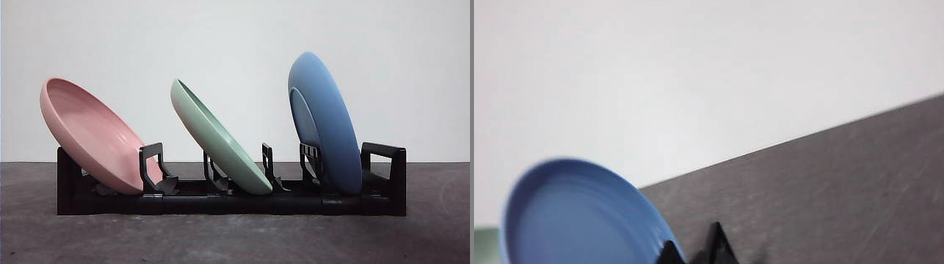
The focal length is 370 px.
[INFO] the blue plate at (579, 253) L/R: Left.
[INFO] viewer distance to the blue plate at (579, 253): 332 millimetres.
